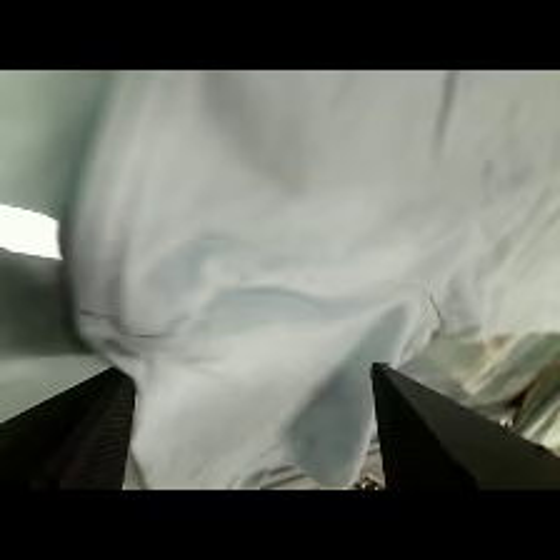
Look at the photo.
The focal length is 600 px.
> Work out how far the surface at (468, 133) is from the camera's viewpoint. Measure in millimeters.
About 204 millimeters.
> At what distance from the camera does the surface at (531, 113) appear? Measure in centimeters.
About 22.0 centimeters from the camera.
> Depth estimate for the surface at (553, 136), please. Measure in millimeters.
Close to 243 millimeters.
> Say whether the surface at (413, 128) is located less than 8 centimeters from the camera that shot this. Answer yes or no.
No.
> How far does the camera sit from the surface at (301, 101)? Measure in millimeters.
149 millimeters, roughly.
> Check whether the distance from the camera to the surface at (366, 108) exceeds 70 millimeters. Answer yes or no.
Yes.
